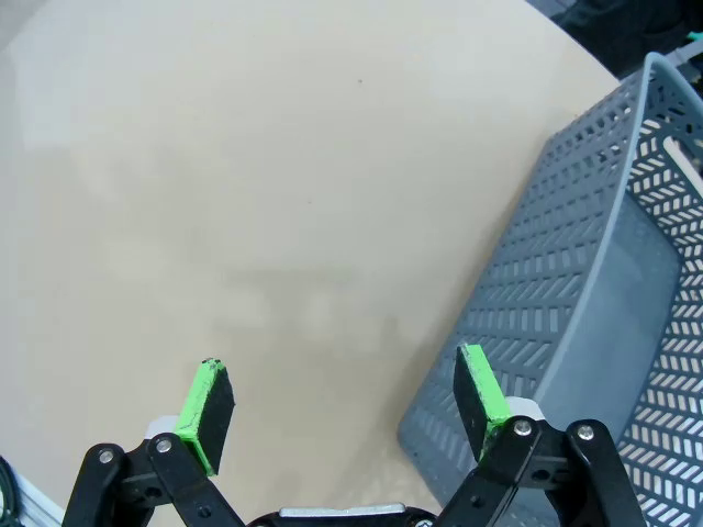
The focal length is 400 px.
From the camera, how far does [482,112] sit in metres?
0.277

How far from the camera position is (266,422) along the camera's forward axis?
0.770 feet

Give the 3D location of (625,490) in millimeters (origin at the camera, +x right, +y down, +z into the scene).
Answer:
(64, 50, 67)

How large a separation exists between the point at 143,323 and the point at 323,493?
16.0 cm

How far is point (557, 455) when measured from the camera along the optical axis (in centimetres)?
8.4

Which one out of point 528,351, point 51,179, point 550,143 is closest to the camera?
point 528,351

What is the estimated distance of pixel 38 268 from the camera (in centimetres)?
21.5

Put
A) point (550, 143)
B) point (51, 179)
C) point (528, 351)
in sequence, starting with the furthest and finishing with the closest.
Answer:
point (550, 143), point (51, 179), point (528, 351)

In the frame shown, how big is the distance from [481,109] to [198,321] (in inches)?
9.92

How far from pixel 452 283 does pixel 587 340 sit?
0.131 metres

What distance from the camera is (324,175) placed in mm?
253

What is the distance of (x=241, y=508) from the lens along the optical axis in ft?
0.744

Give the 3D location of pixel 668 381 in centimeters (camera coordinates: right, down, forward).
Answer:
(27.6, 9.2, 26.0)

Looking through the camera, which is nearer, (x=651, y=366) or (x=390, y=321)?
(x=390, y=321)

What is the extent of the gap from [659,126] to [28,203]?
0.460m

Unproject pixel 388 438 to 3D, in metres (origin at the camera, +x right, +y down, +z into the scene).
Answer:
(0.025, 0.107, 0.247)

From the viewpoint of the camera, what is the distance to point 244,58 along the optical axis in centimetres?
25.0

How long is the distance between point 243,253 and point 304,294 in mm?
46

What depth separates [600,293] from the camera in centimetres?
28.4

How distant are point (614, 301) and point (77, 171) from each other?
1.396 ft

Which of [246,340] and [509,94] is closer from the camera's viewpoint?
[246,340]

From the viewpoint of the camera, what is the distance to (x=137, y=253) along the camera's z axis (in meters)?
0.229

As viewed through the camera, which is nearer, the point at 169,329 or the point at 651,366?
the point at 169,329
